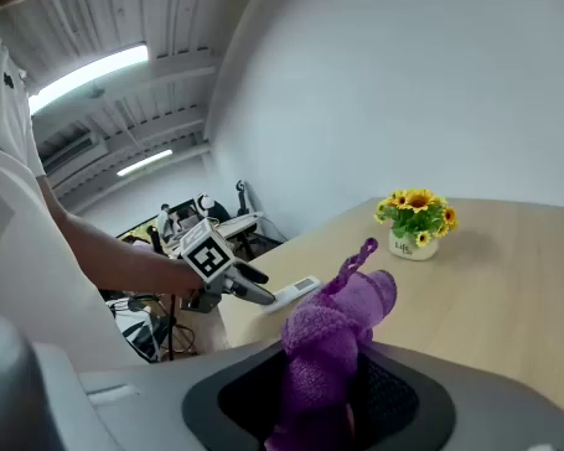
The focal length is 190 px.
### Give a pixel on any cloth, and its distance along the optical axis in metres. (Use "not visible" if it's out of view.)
324,371, 0.069 metres

